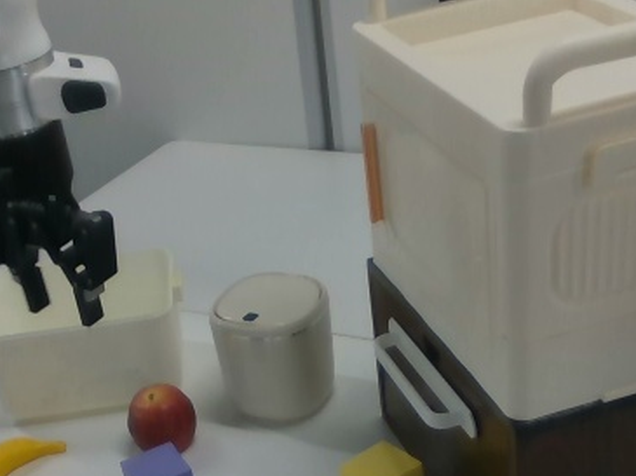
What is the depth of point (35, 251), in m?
0.907
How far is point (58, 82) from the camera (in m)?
0.778
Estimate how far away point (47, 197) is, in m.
0.831
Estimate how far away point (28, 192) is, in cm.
81.3
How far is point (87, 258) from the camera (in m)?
0.840
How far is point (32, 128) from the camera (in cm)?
79.8
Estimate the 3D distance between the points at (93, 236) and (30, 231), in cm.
6.8
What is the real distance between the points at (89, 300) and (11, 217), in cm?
9.1
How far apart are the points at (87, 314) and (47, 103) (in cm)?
18.2
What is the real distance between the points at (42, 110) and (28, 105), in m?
0.011
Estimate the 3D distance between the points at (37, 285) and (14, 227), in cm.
7.7
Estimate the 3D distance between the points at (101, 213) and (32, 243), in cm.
7.7
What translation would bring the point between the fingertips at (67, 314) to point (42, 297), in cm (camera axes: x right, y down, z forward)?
-2.4, -1.6, 1.4
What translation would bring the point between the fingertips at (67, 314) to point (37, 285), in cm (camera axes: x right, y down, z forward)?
-2.7, -2.6, 0.5
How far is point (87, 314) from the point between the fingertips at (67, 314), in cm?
3.9
